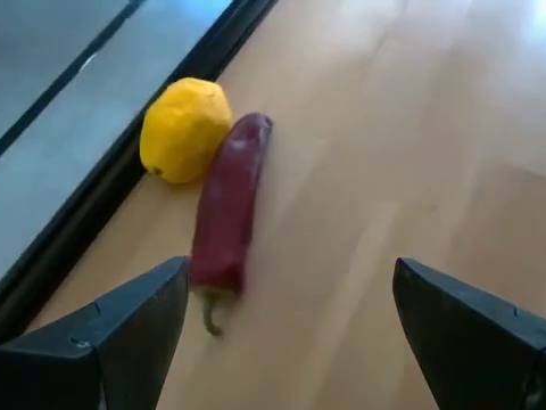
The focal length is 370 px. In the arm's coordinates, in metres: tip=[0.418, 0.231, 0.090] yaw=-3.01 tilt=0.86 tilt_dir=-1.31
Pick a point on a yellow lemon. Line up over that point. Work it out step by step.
Yellow lemon: pixel (188, 129)
Spot straight below the gripper: (307, 332)
Gap right in the picture ≈ -0.060 m
Gap up in the picture ≈ 0.104 m
Picture right, in the arm's axes = (cos(yaw), sin(yaw)) = (cos(-3.01), sin(-3.01)) = (-0.991, -0.131)
Picture up, in the arm's axes = (-sin(yaw), cos(yaw)) = (0.131, -0.991)
Move = gap right * picture right + gap up * picture up = -0.060 * (-0.991, -0.131) + 0.104 * (0.131, -0.991) = (0.073, -0.095) m
Goal = tip + move = (0.418, 0.231) + (0.073, -0.095) = (0.491, 0.136) m
Distance to move = sqrt(0.073^2 + (-0.095)^2) = 0.120 m
Lined up already (within 0.02 m)? 0.120 >= 0.02, so no
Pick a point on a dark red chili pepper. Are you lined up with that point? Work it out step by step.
Dark red chili pepper: pixel (225, 216)
Spot straight below the gripper: (307, 332)
Gap right in the picture ≈ -0.038 m
Gap up in the picture ≈ 0.051 m
Picture right, in the arm's axes = (cos(yaw), sin(yaw)) = (cos(-3.01), sin(-3.01)) = (-0.991, -0.131)
Picture up, in the arm's axes = (-sin(yaw), cos(yaw)) = (0.131, -0.991)
Move = gap right * picture right + gap up * picture up = -0.038 * (-0.991, -0.131) + 0.051 * (0.131, -0.991) = (0.044, -0.046) m
Goal = tip + move = (0.418, 0.231) + (0.044, -0.046) = (0.462, 0.185) m
Distance to move = sqrt(0.044^2 + (-0.046)^2) = 0.064 m
Lined up (within 0.02 m)? 0.064 >= 0.02, so no
